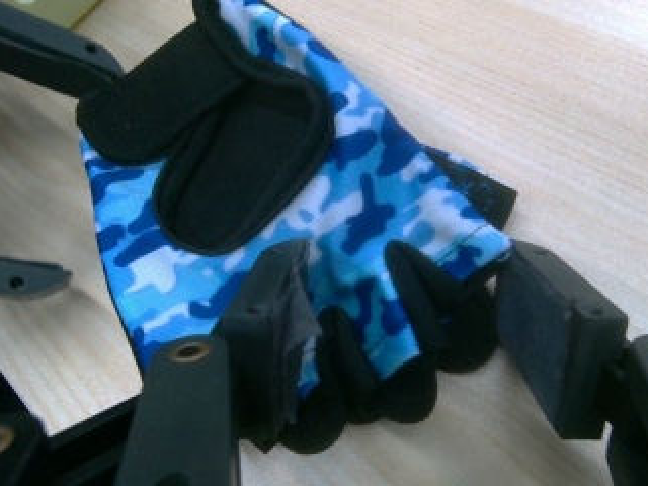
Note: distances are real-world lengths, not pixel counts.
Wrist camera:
<question>How far would I have to move to get from pixel <570, 403> to pixel <185, 171> in a straight line? A rough figure will do.</question>
<answer>roughly 0.10 m</answer>
<question>Who is nearer to the camera, pixel <179, 124> or pixel <138, 35>?</question>
<answer>pixel <179, 124></answer>
<question>I'd like to know how much farther pixel <185, 171> is than pixel <570, 403> from where the camera is. A rough figure will do.</question>
<answer>roughly 0.05 m</answer>
<question>Which of the two, pixel <171, 163> or pixel <15, 96>, is further from the camera?</question>
<answer>pixel <15, 96></answer>
<question>Depth estimate for pixel <495, 361>, please. A rough figure will do.</question>
<answer>roughly 0.10 m</answer>
<question>Pixel <179, 124> is how far from pixel <15, 96>? A rough figure will do.</question>
<answer>roughly 0.12 m</answer>
<question>Distance, pixel <138, 35> to pixel <495, 361>? A rough figure will do.</question>
<answer>roughly 0.18 m</answer>
